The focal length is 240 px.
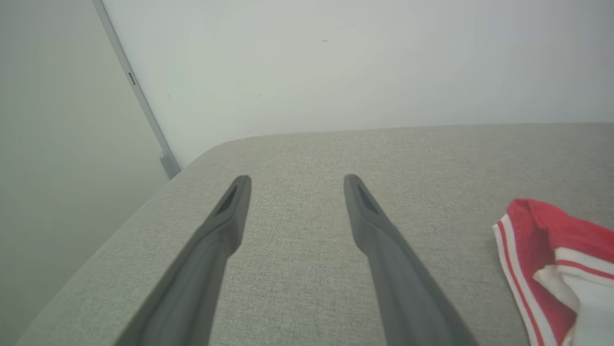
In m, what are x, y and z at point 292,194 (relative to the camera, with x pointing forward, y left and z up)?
(0.315, 0.017, -0.040)

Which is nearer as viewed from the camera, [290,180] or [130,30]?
[290,180]

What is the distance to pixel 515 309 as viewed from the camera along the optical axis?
0.163 meters

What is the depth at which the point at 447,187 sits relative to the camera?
0.276 meters

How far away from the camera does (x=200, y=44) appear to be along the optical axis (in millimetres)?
650

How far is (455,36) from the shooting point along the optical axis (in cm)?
51.2

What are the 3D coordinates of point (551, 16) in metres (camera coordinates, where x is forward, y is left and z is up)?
(0.452, -0.520, 0.314)

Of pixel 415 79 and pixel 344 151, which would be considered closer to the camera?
pixel 344 151

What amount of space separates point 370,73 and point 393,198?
42.4 cm

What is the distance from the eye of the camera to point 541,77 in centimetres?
51.2

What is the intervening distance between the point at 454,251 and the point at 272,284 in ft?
0.554

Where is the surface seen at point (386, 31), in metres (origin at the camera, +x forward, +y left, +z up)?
(0.537, -0.190, 0.311)

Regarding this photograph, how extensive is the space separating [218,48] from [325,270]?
0.657 m

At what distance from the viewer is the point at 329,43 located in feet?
1.895

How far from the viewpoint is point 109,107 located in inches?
26.69

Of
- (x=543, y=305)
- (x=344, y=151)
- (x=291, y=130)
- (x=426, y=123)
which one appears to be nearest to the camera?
(x=543, y=305)

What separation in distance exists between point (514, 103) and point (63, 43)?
113.3cm

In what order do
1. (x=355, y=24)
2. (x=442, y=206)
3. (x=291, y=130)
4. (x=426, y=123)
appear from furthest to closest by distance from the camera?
(x=291, y=130)
(x=426, y=123)
(x=355, y=24)
(x=442, y=206)

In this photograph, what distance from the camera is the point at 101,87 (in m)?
0.656

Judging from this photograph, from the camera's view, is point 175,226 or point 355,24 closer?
point 175,226

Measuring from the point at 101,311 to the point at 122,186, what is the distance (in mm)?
632

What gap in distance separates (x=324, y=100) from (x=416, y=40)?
0.263 meters

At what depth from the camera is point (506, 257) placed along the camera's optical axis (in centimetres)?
18.5
